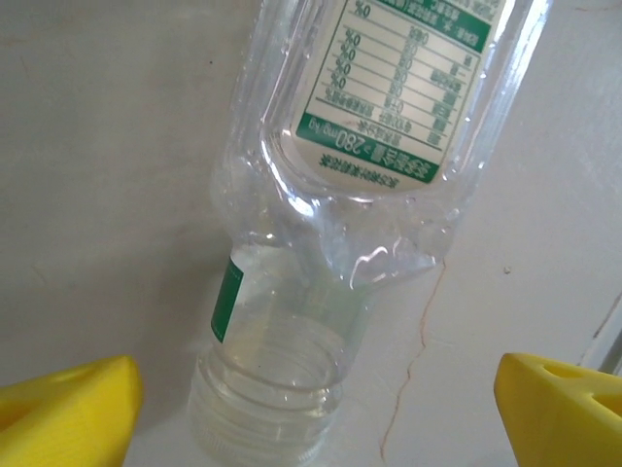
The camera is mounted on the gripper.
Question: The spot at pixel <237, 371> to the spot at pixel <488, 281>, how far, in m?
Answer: About 0.099 m.

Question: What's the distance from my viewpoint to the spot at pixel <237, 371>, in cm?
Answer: The camera is 9.3 cm from the spot at pixel <237, 371>.

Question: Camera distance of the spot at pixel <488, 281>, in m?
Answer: About 0.142 m from the camera.

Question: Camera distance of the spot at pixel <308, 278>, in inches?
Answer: I'd estimate 3.1 in.

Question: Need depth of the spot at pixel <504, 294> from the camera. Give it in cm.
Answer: Maybe 14.4 cm.

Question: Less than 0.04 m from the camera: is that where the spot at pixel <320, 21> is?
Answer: no

